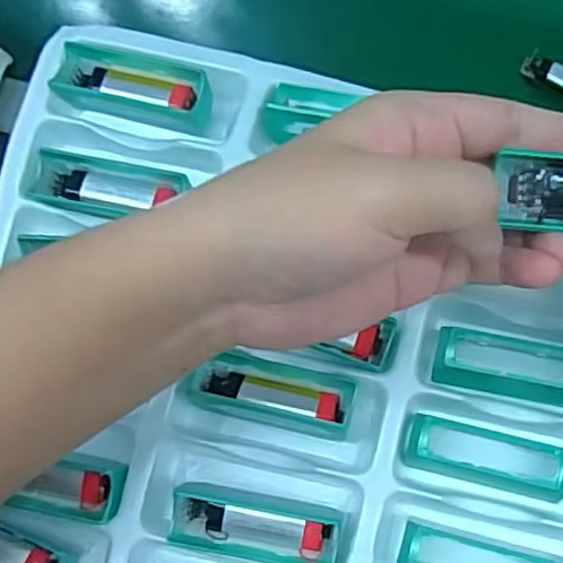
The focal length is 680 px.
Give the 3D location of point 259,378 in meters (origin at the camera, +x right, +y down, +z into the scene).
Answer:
(-0.009, 0.049, 0.343)

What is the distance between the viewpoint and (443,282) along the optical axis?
0.859ft

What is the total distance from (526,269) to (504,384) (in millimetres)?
98

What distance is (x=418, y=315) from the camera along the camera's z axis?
0.337 meters

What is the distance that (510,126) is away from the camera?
247 mm

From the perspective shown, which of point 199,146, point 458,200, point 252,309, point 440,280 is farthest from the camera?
point 199,146

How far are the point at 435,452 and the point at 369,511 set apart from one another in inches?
1.68

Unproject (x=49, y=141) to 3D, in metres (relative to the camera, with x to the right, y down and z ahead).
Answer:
(-0.118, -0.070, 0.403)

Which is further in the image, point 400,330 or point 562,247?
point 400,330

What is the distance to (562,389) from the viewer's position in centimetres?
30.9

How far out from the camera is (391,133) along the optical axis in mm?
233

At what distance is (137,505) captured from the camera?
1.072ft

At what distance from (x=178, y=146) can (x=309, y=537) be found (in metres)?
0.213

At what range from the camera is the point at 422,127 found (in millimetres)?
237

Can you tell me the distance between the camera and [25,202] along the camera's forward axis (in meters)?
0.392

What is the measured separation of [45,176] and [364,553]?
254 millimetres

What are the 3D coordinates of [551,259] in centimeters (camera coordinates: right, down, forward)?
(9.9, -0.8, 24.0)

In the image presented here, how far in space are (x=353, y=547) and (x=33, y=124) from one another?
0.906 ft

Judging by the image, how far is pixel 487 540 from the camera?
295mm

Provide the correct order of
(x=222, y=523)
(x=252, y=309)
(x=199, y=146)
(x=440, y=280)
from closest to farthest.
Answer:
1. (x=252, y=309)
2. (x=440, y=280)
3. (x=222, y=523)
4. (x=199, y=146)

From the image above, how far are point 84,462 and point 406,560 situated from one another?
157 mm

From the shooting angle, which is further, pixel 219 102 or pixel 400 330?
pixel 219 102
